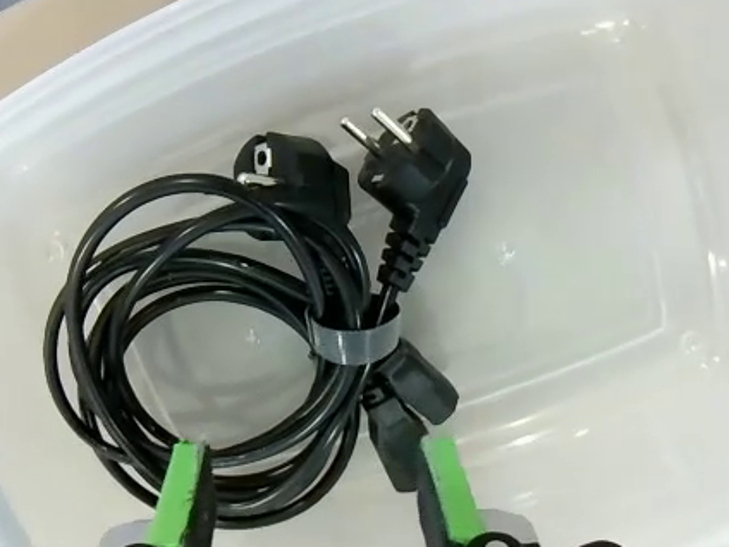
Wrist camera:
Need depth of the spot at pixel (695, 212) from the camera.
The spot at pixel (695, 212) sits about 0.240 m away.

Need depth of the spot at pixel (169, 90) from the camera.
The spot at pixel (169, 90) sits about 0.201 m away.

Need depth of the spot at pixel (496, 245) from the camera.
The spot at pixel (496, 245) sits about 0.253 m away.

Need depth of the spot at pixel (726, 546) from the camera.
The spot at pixel (726, 546) sits about 0.171 m away.

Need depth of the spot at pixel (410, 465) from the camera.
The spot at pixel (410, 465) sits about 0.247 m away.

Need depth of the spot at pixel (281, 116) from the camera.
The spot at pixel (281, 116) sits about 0.229 m away.

